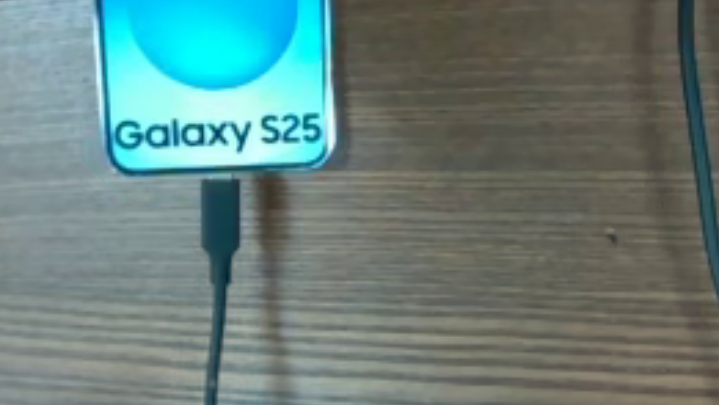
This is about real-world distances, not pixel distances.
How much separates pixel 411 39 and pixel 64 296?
161mm

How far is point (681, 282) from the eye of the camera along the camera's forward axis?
0.863 feet

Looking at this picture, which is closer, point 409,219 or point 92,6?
point 409,219

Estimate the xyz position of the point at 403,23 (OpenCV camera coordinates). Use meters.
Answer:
(0.013, -0.055, 0.276)

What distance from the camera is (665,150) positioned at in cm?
25.9

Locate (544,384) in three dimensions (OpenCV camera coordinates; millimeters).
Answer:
(58, 57, 280)

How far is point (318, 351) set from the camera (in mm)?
302

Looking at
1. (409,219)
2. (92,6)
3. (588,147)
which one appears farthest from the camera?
(92,6)

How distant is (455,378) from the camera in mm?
289

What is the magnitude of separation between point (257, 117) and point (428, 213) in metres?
0.061

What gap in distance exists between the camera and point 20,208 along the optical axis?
0.329 m

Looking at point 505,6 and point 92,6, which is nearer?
point 505,6

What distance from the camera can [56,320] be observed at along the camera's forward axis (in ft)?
1.090

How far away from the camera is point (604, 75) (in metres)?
0.260

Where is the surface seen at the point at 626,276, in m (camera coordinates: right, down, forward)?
(0.079, 0.022, 0.268)

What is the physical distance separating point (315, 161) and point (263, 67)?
3.3 cm

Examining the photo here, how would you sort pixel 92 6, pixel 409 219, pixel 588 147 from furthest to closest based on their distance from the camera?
1. pixel 92 6
2. pixel 409 219
3. pixel 588 147

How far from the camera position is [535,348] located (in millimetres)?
279

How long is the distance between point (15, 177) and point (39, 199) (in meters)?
0.013

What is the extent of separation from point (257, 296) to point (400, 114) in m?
0.080

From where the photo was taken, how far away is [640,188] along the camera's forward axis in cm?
26.2

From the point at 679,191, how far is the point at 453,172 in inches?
2.60
